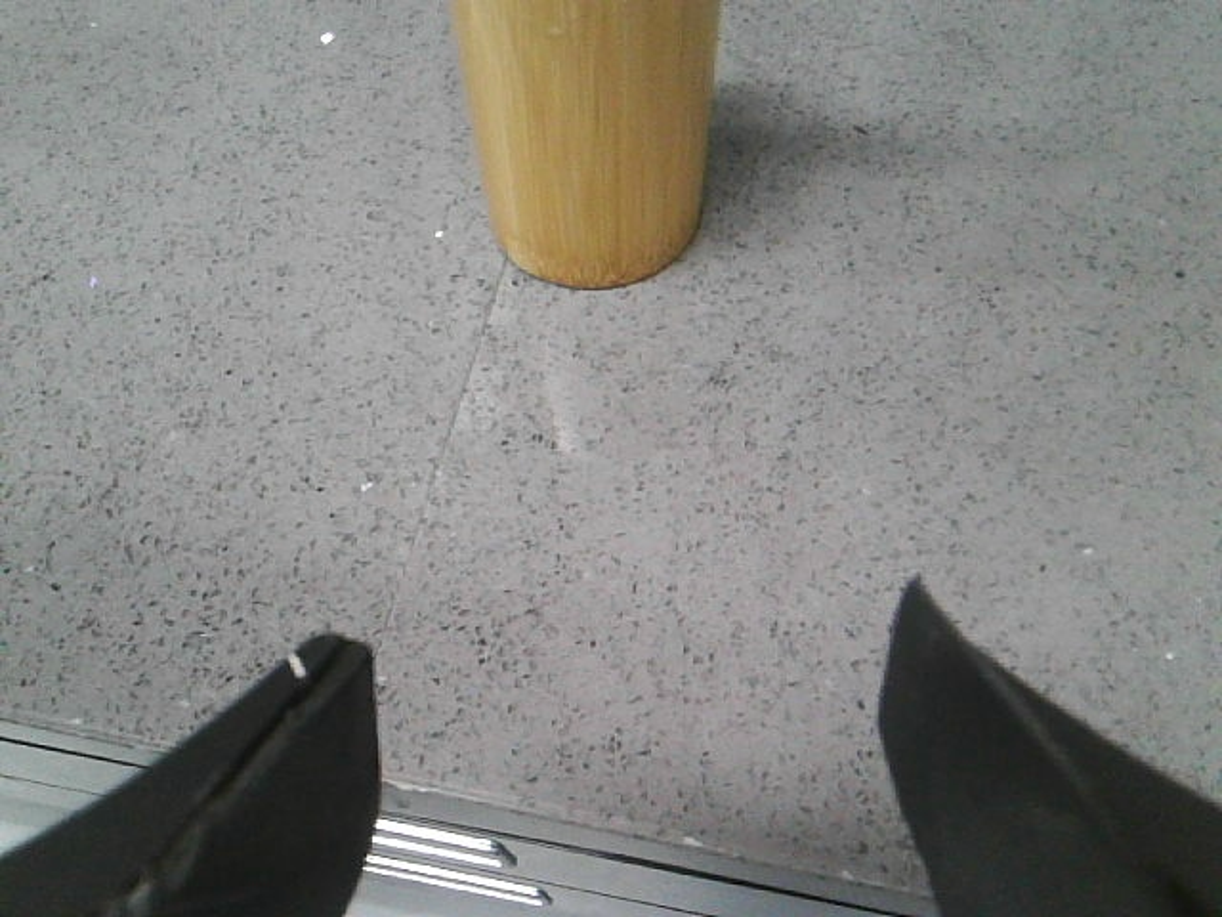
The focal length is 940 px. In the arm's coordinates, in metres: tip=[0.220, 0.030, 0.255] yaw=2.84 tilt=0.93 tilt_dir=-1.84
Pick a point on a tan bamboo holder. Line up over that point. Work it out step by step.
Tan bamboo holder: at (587, 90)
Where the gripper would land: (655, 878)
Gap right in the image ≈ -0.010 m
Gap up in the image ≈ 0.190 m
Image right, in the arm's axes = (cos(yaw), sin(yaw)) = (cos(2.84), sin(2.84)) = (-0.955, 0.297)
Image up, in the arm's axes = (-sin(yaw), cos(yaw)) = (-0.297, -0.955)
Move = gap right × image right + gap up × image up = -0.010 × (-0.955, 0.297) + 0.190 × (-0.297, -0.955) = (-0.047, -0.184) m
Goal = tip + move = (0.220, 0.030) + (-0.047, -0.184) = (0.173, -0.154) m
Distance to move = √((-0.047)² + (-0.184)²) = 0.190 m
Already lined up (within 0.02 m)? 0.190 ≥ 0.02, so no
